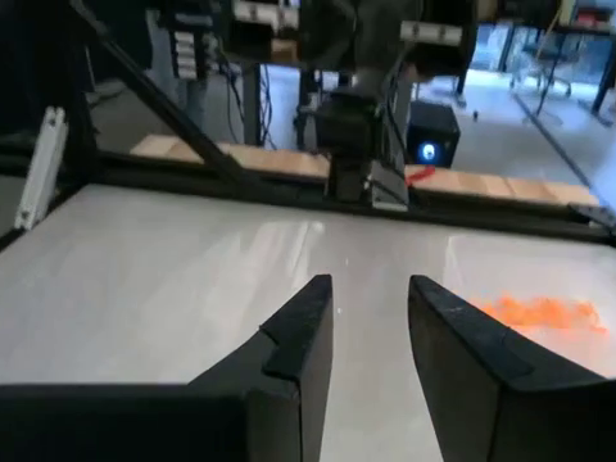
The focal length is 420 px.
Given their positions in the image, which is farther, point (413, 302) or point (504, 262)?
point (504, 262)

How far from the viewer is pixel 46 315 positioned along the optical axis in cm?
39.7

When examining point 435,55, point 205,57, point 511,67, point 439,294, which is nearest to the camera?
point 439,294

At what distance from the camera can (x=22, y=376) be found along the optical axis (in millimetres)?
342

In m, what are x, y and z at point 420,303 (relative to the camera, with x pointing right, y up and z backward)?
(0.025, -0.016, -0.093)

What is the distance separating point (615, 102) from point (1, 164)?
4.88 metres

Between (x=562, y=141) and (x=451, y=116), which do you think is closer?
(x=451, y=116)

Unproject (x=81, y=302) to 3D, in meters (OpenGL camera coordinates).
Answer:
(-0.214, -0.068, -0.412)

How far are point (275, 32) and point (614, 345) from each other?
0.41m

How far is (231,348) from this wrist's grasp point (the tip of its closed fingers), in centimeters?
28.9

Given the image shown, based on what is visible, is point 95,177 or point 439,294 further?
point 95,177

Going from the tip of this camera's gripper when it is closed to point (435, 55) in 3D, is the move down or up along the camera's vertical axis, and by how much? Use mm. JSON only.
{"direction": "up", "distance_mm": 151}

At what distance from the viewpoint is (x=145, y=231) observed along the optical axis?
51.4 cm

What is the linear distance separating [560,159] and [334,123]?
294.1 cm

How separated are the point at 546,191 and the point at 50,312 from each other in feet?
2.26

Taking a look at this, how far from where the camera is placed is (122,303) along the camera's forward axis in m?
0.41

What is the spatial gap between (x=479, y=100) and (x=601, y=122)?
1086 mm

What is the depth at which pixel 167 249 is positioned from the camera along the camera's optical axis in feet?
1.59

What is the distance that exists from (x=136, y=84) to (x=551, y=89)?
14.798 ft

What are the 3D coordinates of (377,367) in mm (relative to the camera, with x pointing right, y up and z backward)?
(61, -118, -358)

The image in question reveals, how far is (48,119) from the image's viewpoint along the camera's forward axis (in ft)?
1.75

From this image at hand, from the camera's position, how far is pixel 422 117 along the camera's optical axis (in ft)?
6.74

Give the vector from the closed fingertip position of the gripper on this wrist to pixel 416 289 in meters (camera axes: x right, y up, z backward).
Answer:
(0.007, 0.004, 0.010)

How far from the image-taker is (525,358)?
63 millimetres

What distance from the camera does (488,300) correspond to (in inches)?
16.90

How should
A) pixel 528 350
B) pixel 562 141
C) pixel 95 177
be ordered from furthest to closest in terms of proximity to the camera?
pixel 562 141, pixel 95 177, pixel 528 350

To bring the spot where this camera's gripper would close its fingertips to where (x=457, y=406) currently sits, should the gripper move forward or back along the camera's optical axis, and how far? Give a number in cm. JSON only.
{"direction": "back", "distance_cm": 3.4}
